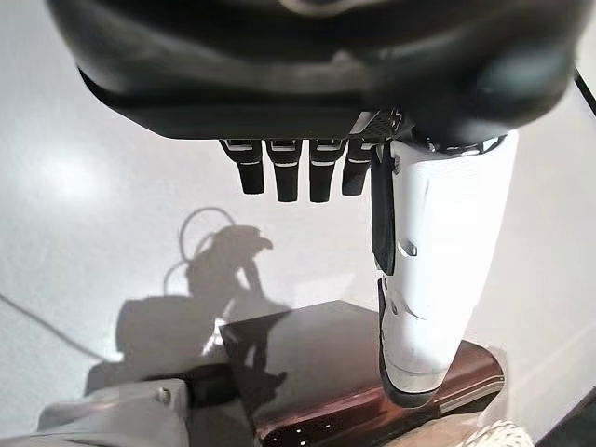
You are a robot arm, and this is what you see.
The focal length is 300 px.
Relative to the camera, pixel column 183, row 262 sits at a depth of 38.8 cm.
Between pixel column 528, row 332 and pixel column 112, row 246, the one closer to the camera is pixel column 112, row 246.
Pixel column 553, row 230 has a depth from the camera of 58.8 cm.
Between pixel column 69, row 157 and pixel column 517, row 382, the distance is 73.1 cm.
